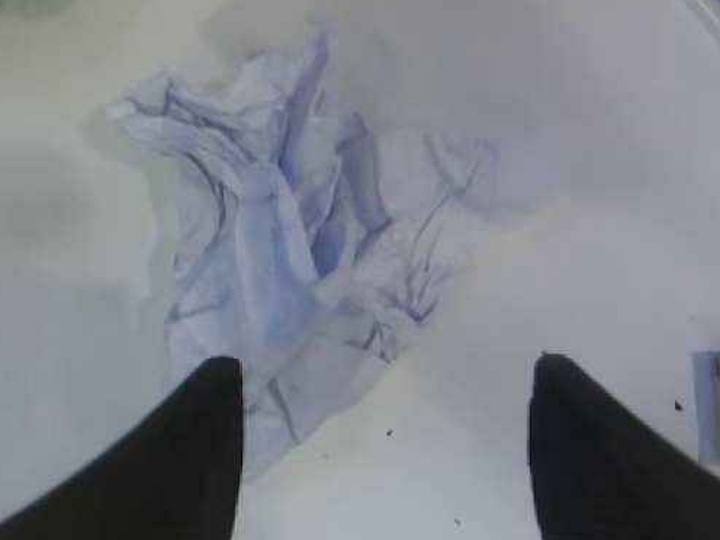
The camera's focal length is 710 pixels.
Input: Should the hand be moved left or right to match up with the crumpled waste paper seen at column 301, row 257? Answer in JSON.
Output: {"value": "left"}
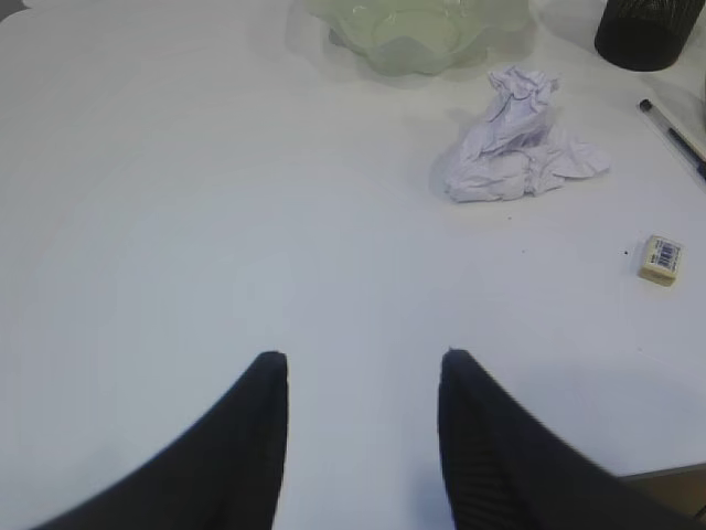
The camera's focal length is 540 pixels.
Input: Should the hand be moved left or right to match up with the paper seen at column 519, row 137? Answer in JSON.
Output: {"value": "right"}
